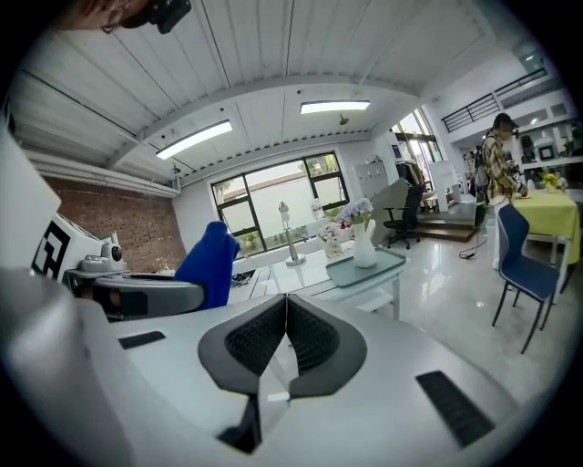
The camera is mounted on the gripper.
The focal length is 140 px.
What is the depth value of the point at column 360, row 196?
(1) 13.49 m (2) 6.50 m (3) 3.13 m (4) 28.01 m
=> (3)
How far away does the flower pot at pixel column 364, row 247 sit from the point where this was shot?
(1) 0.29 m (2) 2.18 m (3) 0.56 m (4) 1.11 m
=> (3)
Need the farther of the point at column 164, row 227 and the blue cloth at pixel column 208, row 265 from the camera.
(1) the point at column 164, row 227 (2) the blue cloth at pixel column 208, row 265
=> (1)
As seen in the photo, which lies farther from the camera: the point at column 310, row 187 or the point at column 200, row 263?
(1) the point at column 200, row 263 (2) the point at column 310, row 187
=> (2)
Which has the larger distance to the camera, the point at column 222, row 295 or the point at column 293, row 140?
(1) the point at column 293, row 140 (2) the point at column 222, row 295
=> (1)
